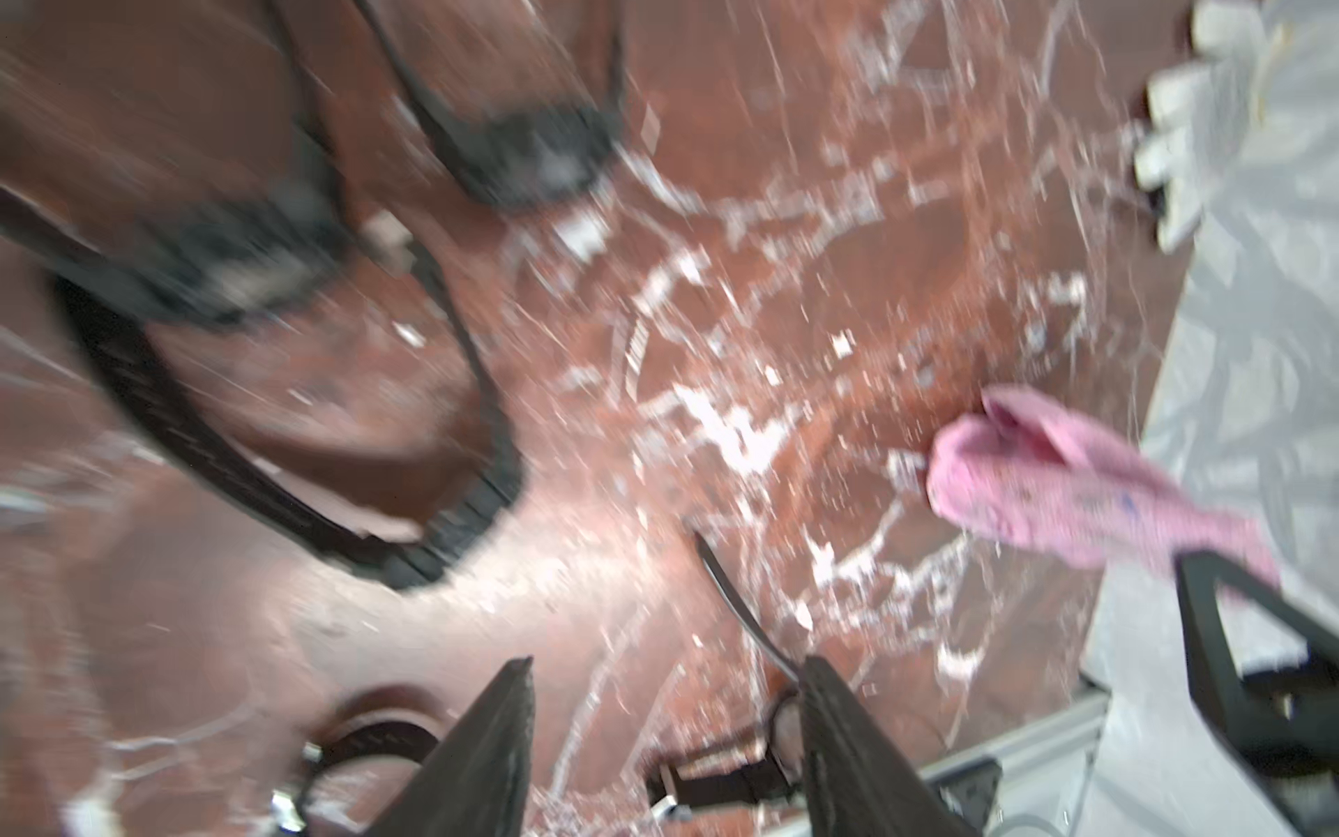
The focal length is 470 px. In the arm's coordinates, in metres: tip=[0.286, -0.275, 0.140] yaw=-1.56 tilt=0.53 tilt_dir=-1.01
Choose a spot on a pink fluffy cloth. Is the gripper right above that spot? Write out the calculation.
Pink fluffy cloth: pixel (1039, 480)
Spot straight below the gripper: (537, 482)
Offset right in the image ≈ 0.277 m
Offset up in the image ≈ -0.021 m
Image right, in the arm's axes = (cos(yaw), sin(yaw)) = (cos(-1.56), sin(-1.56)) = (0.011, -1.000)
Image up, in the arm's axes = (-sin(yaw), cos(yaw)) = (1.000, 0.011)
Move = offset right × image right + offset up × image up = 0.277 × (0.011, -1.000) + (-0.021) × (1.000, 0.011) = (-0.018, -0.277) m
Goal = tip + move = (0.286, -0.275) + (-0.018, -0.277) = (0.268, -0.552) m
Distance to move = √((-0.018)² + (-0.277)²) = 0.278 m
Lined up (within 0.02 m)? 0.278 ≥ 0.02, so no
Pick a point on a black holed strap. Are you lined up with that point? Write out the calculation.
Black holed strap: pixel (127, 364)
Spot straight below the gripper: (537, 482)
Offset right in the image ≈ -0.120 m
Offset up in the image ≈ 0.055 m
Image right, in the arm's axes = (cos(yaw), sin(yaw)) = (cos(-1.56), sin(-1.56)) = (0.011, -1.000)
Image up, in the arm's axes = (-sin(yaw), cos(yaw)) = (1.000, 0.011)
Move = offset right × image right + offset up × image up = -0.120 × (0.011, -1.000) + 0.055 × (1.000, 0.011) = (0.054, 0.121) m
Goal = tip + move = (0.286, -0.275) + (0.054, 0.121) = (0.340, -0.154) m
Distance to move = √(0.054² + 0.121²) = 0.133 m
Lined up (within 0.02 m)? 0.133 ≥ 0.02, so no
